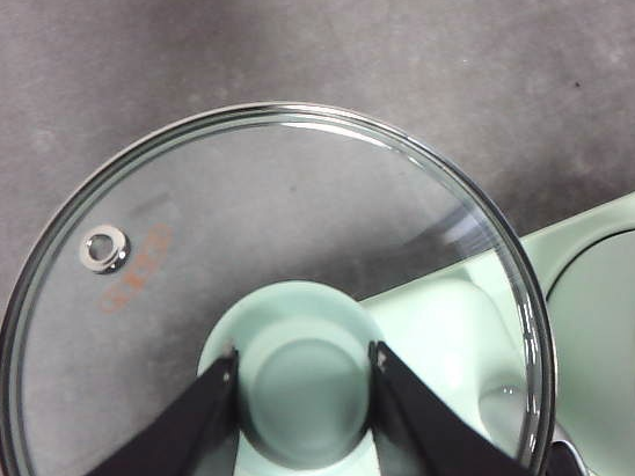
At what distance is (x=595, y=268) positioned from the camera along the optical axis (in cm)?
28.1

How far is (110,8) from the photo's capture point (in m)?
0.36

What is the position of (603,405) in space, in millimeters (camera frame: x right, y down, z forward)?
(130, 77, 244)

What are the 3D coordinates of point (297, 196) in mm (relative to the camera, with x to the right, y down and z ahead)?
(-13, -27, 333)

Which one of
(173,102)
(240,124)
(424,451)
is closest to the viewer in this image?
(424,451)

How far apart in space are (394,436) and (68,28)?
0.36 meters

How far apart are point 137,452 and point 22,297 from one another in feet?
0.27

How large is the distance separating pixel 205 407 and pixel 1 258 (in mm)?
297

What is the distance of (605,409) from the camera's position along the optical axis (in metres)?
0.24

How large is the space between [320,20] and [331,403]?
1.085 feet

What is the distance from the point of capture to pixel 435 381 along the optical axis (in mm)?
263

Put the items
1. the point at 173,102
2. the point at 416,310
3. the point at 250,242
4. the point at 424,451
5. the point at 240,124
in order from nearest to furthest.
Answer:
the point at 424,451, the point at 240,124, the point at 416,310, the point at 250,242, the point at 173,102

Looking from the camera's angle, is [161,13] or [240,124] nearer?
[240,124]

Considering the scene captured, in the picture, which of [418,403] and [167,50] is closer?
[418,403]

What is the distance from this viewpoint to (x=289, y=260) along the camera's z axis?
13.15 inches

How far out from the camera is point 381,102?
37.2 centimetres

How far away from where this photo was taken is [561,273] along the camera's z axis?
0.31 metres

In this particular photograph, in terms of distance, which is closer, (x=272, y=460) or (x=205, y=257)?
(x=272, y=460)

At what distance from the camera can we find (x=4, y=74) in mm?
344

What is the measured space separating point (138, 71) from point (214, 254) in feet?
0.45

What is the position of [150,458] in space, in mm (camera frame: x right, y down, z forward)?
(-25, 32, 78)

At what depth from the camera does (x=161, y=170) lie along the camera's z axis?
14.9cm

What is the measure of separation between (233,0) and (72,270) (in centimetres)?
28.8
